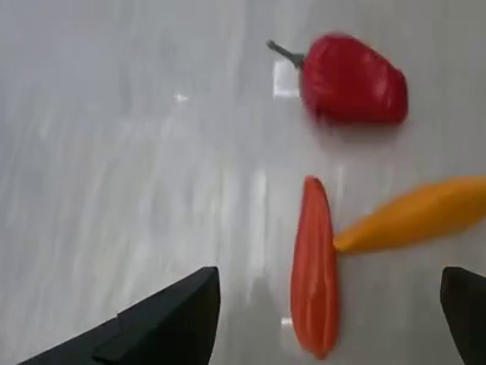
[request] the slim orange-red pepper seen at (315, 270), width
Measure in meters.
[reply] 0.015 m.
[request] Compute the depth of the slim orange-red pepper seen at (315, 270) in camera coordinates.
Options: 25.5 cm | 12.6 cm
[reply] 12.6 cm
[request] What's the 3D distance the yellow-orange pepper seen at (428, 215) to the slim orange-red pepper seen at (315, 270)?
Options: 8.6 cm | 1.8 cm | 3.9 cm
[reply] 3.9 cm
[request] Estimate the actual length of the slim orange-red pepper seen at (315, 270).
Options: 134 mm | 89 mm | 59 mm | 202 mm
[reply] 59 mm
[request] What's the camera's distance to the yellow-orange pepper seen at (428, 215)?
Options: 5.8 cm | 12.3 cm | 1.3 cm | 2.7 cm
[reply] 12.3 cm
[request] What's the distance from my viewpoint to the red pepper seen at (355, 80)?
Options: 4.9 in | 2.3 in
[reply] 4.9 in
